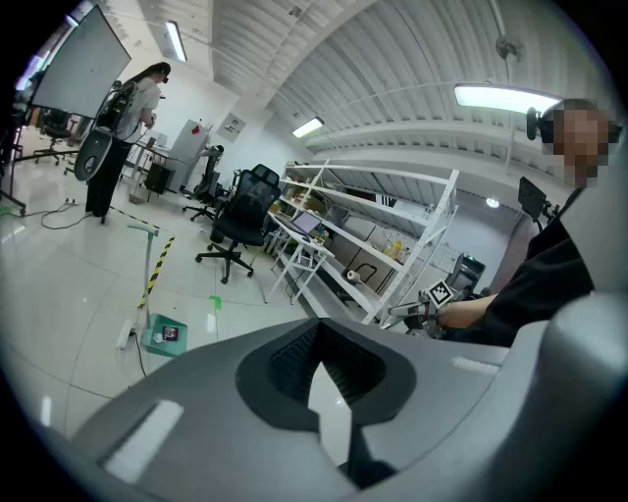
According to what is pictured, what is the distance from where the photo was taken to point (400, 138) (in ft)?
6.443

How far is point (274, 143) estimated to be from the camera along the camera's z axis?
10.989ft

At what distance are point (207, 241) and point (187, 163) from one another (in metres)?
2.101

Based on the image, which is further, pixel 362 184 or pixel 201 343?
pixel 362 184

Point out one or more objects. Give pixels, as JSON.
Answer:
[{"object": "dustpan", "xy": [164, 337]}]

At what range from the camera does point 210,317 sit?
892 mm

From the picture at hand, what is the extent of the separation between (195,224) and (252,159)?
2267 millimetres

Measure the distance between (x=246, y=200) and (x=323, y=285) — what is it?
1570 mm

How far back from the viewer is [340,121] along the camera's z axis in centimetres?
239.4

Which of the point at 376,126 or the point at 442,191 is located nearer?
the point at 442,191

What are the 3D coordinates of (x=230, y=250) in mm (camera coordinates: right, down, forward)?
(-958, 35, 1519)

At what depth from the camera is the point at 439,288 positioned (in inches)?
13.89

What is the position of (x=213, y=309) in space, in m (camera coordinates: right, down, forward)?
(-0.794, 0.481, 0.965)

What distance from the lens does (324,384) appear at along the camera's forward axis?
2.999 ft

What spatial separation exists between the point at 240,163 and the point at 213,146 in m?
1.516

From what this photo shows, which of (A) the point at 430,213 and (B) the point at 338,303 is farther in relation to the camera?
(B) the point at 338,303

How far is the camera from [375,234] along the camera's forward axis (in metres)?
3.173

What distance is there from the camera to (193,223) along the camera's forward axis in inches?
75.25
